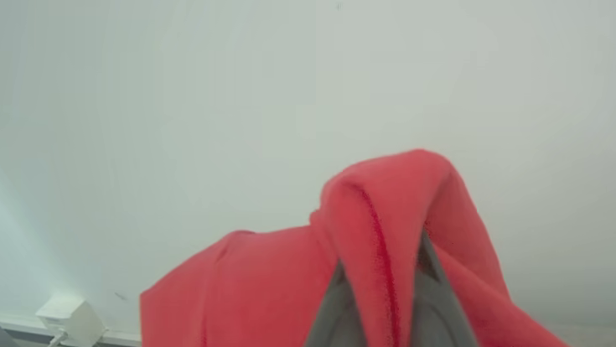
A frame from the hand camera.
I'm trying to tell which is farther from the camera, the white plug box located at (72, 319) or the spot at pixel (144, 34). Tell me briefly. Answer: That would be the white plug box located at (72, 319).
Tell me if the spot at pixel (291, 6) is nearer to the camera than 70 cm. Reply YES or NO. Answer: YES
If you stretched a string from the white plug box located at (72, 319) straight to the spot at pixel (48, 122), how long would it be in centimetres? Tell me briefly. Answer: Somewhere around 43.0 cm.
